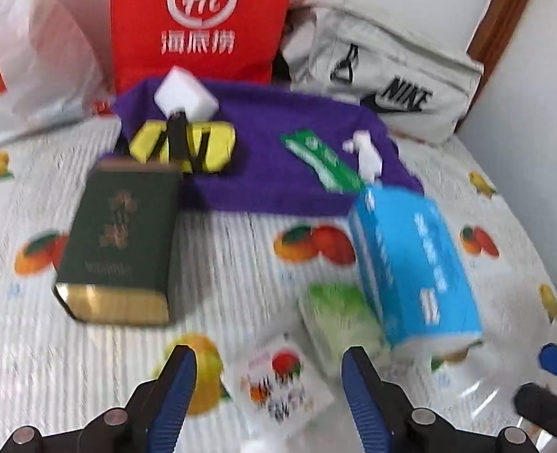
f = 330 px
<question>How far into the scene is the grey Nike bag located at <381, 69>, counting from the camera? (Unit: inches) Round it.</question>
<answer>17</answer>
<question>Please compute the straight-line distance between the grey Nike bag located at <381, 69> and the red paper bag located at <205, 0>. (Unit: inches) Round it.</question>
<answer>10</answer>
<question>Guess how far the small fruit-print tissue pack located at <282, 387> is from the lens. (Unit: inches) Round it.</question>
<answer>8</answer>
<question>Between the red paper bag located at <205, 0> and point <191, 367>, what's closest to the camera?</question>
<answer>point <191, 367></answer>
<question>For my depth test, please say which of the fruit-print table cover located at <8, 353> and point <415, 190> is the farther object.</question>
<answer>point <415, 190></answer>
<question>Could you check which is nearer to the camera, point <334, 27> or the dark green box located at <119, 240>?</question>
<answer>dark green box located at <119, 240></answer>
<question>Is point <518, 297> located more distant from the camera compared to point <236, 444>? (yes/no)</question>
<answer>Yes</answer>
